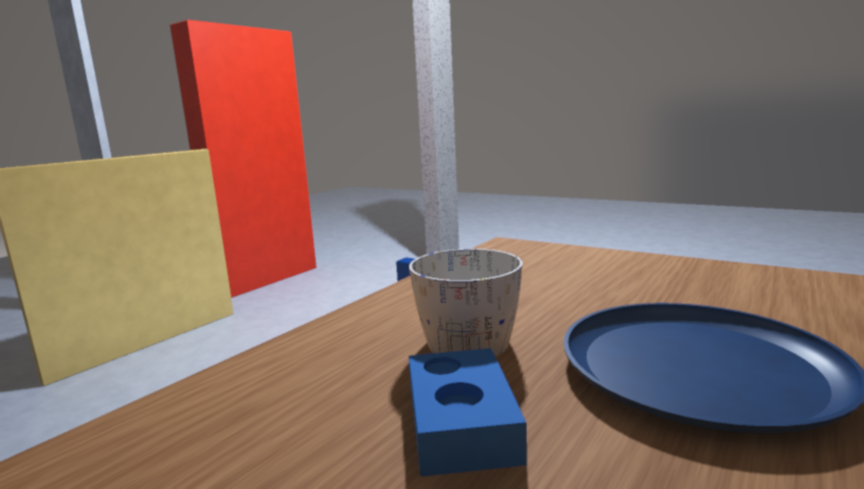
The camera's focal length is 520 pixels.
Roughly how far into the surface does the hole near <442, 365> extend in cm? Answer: 0.4 centimetres
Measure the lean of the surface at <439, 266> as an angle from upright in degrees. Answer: 5 deg
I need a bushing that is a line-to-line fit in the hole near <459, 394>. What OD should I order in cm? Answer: 2.9 centimetres
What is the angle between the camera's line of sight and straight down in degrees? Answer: 76 deg
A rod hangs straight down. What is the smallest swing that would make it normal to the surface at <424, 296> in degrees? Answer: 83 deg
